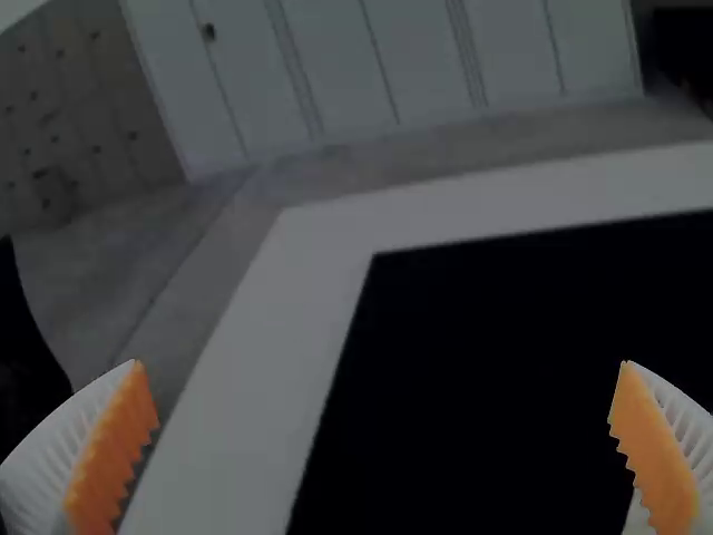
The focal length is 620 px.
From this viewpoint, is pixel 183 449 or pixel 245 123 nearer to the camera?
pixel 183 449

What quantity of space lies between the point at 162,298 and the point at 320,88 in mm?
1580

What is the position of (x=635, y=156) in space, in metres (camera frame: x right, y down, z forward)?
(0.415, -0.205, 0.941)

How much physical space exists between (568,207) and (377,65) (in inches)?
104.12

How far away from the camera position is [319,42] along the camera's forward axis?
3196mm

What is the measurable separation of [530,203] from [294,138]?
2884mm

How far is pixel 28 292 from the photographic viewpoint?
304.3 centimetres

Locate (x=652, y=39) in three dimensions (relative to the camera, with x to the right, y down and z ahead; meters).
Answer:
(1.679, -1.521, 3.292)

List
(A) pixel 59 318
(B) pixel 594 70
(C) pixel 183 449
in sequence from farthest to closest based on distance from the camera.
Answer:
(B) pixel 594 70 > (A) pixel 59 318 > (C) pixel 183 449

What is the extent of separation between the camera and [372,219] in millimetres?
977

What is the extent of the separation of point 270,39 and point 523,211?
278.7cm

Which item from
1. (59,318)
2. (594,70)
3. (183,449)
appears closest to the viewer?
(183,449)

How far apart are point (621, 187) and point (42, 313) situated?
9.366 feet

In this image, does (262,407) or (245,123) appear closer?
(262,407)

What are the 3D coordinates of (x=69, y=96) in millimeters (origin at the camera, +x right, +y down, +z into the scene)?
(-2181, -1244, 3481)

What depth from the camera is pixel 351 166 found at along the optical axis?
3.189m

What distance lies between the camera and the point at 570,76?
10.267 ft

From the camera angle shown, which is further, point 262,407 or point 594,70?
point 594,70

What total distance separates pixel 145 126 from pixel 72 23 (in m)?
0.942

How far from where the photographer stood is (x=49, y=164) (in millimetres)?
3821

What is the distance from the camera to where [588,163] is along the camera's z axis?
0.962 meters

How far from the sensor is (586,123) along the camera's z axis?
2954mm

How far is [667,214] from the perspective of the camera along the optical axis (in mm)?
746
